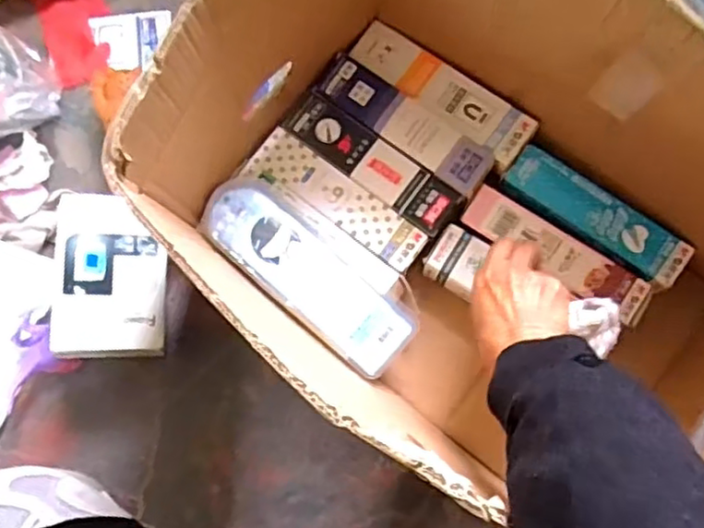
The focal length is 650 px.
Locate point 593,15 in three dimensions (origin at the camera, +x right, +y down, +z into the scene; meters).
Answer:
(0.175, -0.180, 0.469)

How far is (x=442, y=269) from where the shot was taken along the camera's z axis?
0.611 metres

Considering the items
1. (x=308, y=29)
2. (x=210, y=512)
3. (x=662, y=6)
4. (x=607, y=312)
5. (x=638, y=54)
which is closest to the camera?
(x=662, y=6)

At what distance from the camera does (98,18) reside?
71.2cm

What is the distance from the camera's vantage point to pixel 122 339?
0.571m

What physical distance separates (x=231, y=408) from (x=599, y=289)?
368 mm

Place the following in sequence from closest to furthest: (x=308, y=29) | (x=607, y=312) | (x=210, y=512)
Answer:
(x=607, y=312) < (x=308, y=29) < (x=210, y=512)

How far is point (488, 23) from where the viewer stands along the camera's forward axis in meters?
0.561

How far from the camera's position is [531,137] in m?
0.621

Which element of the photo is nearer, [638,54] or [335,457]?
[638,54]

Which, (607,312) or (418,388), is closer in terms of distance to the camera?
(607,312)

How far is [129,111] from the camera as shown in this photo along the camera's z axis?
1.318ft

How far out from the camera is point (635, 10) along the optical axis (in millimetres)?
432

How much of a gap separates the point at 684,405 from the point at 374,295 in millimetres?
322

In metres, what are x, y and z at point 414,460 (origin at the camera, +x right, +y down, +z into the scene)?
(0.036, 0.112, 0.372)

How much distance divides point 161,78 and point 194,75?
42mm

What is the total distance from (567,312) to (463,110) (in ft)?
0.763

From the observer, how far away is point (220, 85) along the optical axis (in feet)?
1.657

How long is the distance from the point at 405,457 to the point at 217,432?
12.49 inches

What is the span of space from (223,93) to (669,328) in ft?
1.620

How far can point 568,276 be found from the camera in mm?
602

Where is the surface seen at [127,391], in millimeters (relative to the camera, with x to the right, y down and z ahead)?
(-222, 127, 653)

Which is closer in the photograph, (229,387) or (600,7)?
(600,7)
